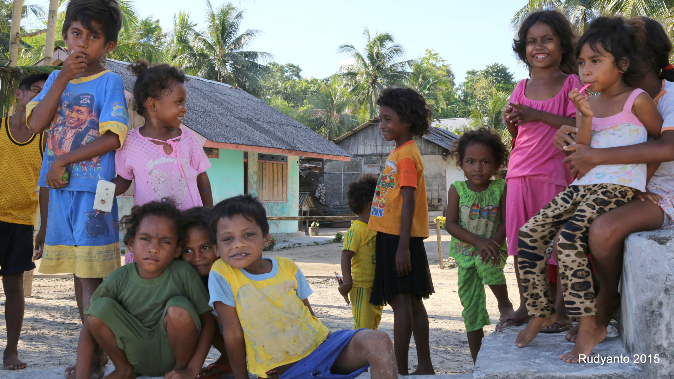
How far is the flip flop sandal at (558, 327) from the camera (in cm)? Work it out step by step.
Endpoints: (539, 330), (572, 322)
Actual size ≈ 17.5 cm
Apparent size = sqrt((572 - 539)^2 + (330 - 322)^2) = 34 px
Focal length ≈ 510 px
Distance = focal length * actual size / apparent size = 510 * 17.5 / 34 = 262.5 cm
